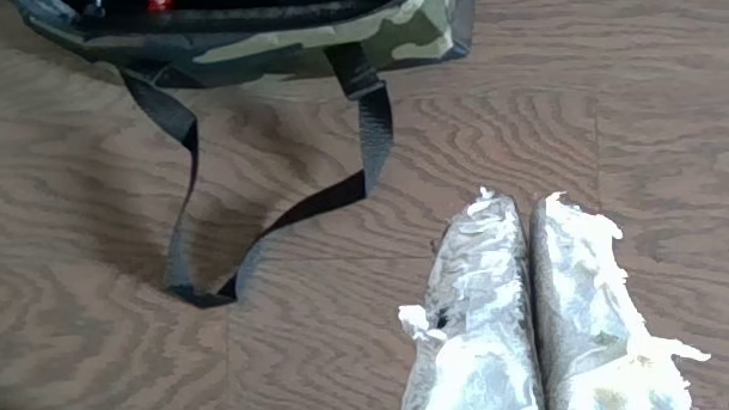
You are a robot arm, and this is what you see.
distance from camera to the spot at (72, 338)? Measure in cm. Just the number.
66.6

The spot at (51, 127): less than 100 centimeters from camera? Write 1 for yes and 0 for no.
1

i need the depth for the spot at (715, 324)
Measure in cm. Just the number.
56.4

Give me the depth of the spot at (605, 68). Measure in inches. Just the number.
24.2

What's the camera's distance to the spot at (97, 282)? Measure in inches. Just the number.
26.4

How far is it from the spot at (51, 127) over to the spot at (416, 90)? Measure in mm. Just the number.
313

